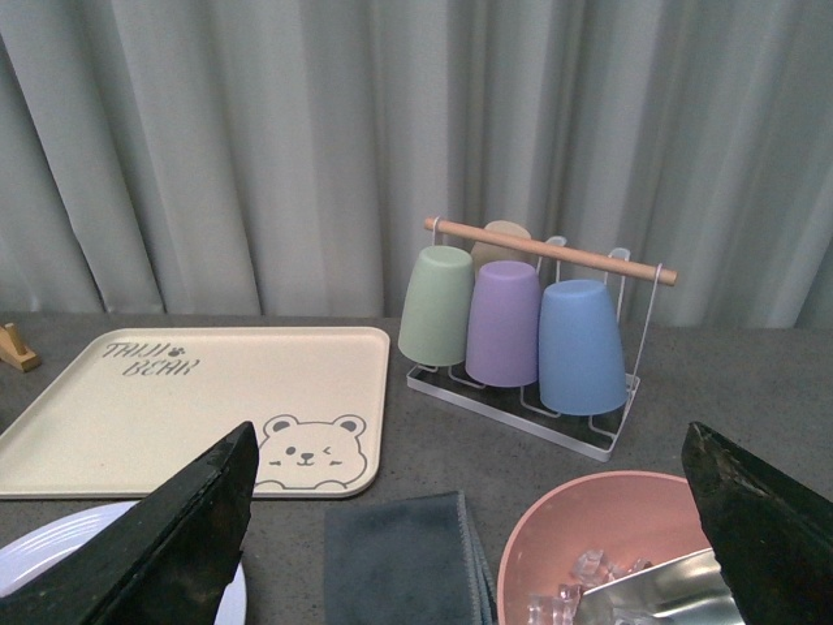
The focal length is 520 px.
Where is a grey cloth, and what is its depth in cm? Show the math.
Location: (404, 560)
Edge pixels: (326, 558), (484, 558)
Size in the image = 484 - 326 = 158 px
True size ≈ 12.2 cm
Distance = focal length · true size / size in the image = 520 · 12.2 / 158 = 40.2 cm
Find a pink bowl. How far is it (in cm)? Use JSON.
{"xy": [634, 514], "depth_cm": 35.8}
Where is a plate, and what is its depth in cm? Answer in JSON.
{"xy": [24, 559], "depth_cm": 37.8}
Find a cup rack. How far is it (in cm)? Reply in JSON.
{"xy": [518, 409], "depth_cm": 53.9}
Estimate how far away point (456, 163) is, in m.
0.630
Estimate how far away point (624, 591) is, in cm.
31.4
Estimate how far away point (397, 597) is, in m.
0.370
